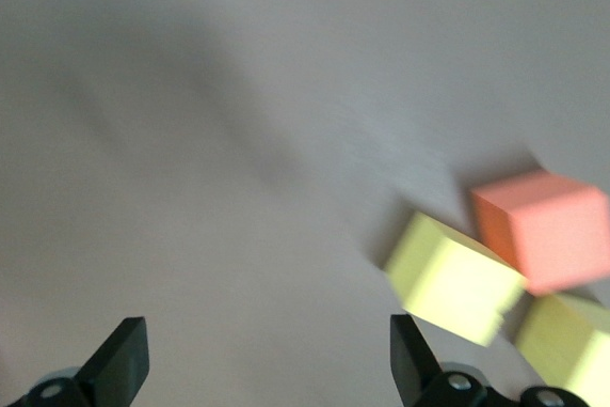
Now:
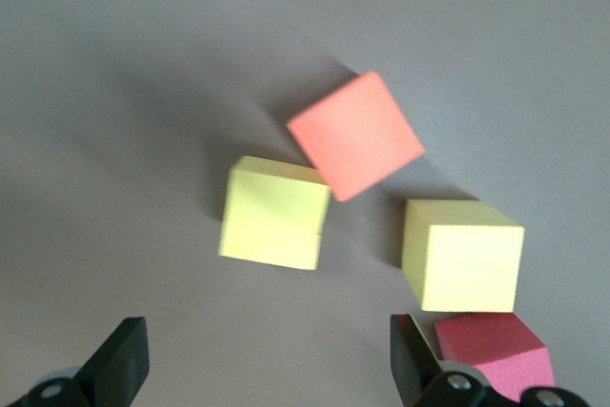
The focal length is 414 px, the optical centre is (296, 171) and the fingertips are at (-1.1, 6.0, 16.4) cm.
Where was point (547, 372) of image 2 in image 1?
out of view
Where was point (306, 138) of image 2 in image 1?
[520, 228]
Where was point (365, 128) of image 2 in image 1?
[575, 236]
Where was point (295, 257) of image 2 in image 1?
[469, 328]
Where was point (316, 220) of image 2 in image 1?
[501, 302]
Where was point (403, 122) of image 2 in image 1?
out of view
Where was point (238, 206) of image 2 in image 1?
[436, 267]
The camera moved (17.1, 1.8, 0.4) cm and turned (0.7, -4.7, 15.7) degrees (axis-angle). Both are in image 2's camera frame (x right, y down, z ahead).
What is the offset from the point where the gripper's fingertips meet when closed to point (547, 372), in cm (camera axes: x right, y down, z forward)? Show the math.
Match in image 1: out of view, so can't triangulate
Depth by eye ≈ 28.3 cm
Right of the camera ≈ 17.4 cm
Down from the camera ≈ 13.9 cm
From the fingertips = (right, down, depth) - fingertips = (17.4, 13.9, 28.3) - (-1.1, 6.0, 16.4) = (18.5, 7.9, 11.9) cm
Between the fingers? no
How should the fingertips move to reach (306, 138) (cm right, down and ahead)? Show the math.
Match in image 1: (520, 228)
Lens distortion: small
With the camera's turn undone = (520, 228) rotated by (-0.7, 4.7, -15.7) degrees = (574, 165)
Parallax in x = 574 - 306 = 268 px
Pixels from centre = 574 - 296 = 278 px
Depth = (focal length * move right - pixels from centre * move ahead) / parallax = (414 * 17.1 - 278 * 0.4) / 268 = (7079.4 - 111.2) / 268 = 6968.2 / 268 = 26.0 cm
Right of the camera = (x - centre x) * depth / focal length = (306 - 296) * 26.0 / 414 = 0.6 cm
Down from the camera = (y - centre y) * depth / focal length = (138 - 171) * 26.0 / 414 = -2.1 cm
From the fingertips = (right, down, depth) - fingertips = (0.6, -2.1, 26.0) - (-1.1, 6.0, 16.4) = (1.7, -8.1, 9.6) cm
Between the fingers? no
